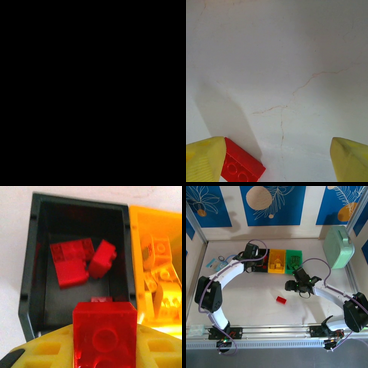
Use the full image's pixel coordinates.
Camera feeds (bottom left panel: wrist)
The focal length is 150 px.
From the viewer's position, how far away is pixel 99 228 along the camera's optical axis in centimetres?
23.0

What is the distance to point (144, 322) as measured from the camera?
7.82 inches

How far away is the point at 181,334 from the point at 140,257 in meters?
0.131

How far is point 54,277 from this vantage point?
0.233m

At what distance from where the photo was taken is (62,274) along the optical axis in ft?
0.674

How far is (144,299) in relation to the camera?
164 millimetres

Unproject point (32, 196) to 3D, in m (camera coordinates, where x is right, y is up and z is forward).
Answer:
(-0.068, 0.094, 0.178)

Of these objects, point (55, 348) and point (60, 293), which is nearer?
point (55, 348)

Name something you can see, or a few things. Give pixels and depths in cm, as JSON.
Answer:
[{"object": "red lego", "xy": [105, 332], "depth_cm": 6.8}, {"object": "black container", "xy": [30, 269], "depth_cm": 15.6}, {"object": "yellow container", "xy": [134, 254], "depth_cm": 17.7}]

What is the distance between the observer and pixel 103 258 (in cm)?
18.6

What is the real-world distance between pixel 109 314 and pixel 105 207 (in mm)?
162

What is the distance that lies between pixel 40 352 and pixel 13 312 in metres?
0.173

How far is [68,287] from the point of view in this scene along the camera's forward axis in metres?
0.232

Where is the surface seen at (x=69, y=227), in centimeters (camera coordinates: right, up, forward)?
(-3.3, 7.6, 23.1)

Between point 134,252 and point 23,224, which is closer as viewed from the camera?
point 134,252

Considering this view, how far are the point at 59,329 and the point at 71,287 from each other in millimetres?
149

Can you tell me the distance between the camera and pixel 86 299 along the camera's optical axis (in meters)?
0.232

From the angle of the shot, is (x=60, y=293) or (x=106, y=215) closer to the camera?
(x=106, y=215)
